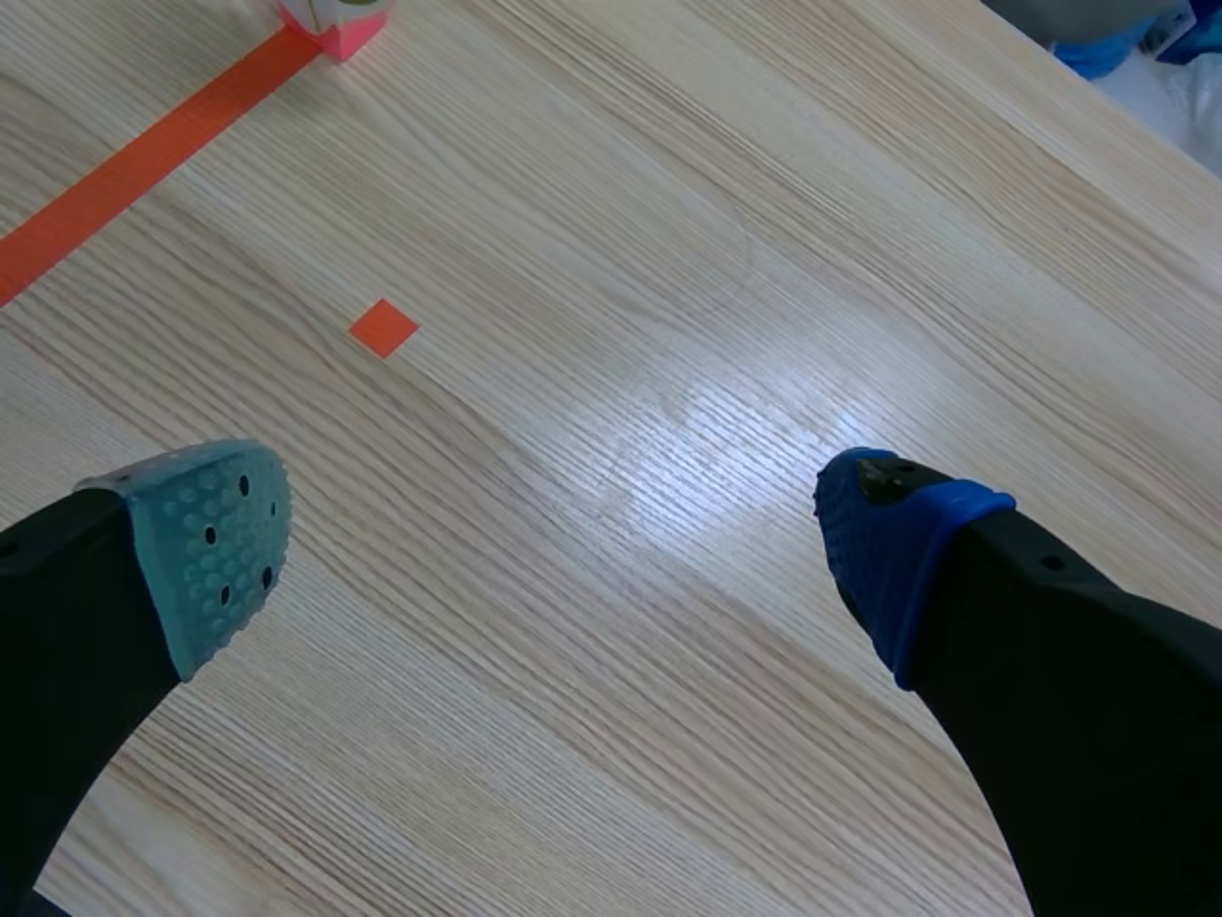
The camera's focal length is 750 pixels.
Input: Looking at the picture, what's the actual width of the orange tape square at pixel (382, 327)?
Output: 2.0 cm.
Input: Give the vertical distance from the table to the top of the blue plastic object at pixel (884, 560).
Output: 21.3 cm.
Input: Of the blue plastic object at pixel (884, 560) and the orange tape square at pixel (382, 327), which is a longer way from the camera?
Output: The orange tape square.
